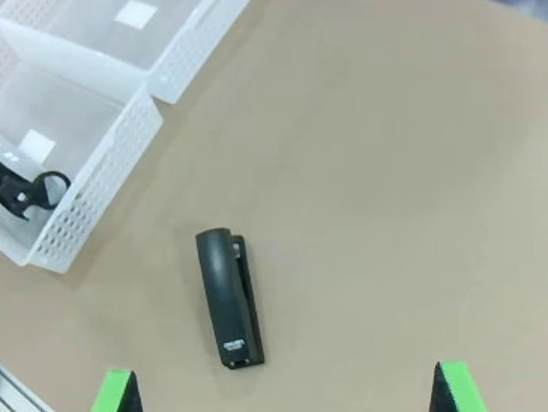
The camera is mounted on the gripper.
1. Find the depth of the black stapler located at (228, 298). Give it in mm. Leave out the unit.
437
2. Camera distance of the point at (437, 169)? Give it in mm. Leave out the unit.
487
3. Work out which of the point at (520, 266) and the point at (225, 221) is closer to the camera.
point at (520, 266)
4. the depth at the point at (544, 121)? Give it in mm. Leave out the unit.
481
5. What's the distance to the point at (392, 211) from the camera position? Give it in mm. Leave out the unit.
481
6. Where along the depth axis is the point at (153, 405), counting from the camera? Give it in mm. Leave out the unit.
459
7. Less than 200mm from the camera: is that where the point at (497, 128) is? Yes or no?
No.
